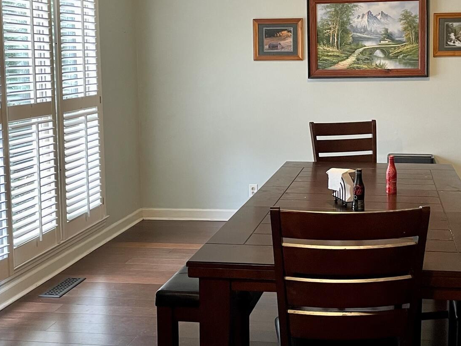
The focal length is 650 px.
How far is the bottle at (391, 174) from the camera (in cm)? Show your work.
Edges: (391, 154), (391, 194)
Real size ≈ 19.9 cm
Apparent size = 194 - 154 = 40 px
Distance = focal length × real size / apparent size = 650 × 19.9 / 40 = 323.4 cm
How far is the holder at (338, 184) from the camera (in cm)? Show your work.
Edges: (343, 168), (343, 205)
Real size ≈ 17.7 cm
Apparent size = 205 - 168 = 37 px
Distance = focal length × real size / apparent size = 650 × 17.7 / 37 = 310.9 cm
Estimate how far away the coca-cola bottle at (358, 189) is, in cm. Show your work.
Edges: (359, 168), (358, 211)
Real size ≈ 18.8 cm
Apparent size = √((359 - 358)² + (211 - 168)²) = 43 px
Distance = focal length × real size / apparent size = 650 × 18.8 / 43 = 284.2 cm
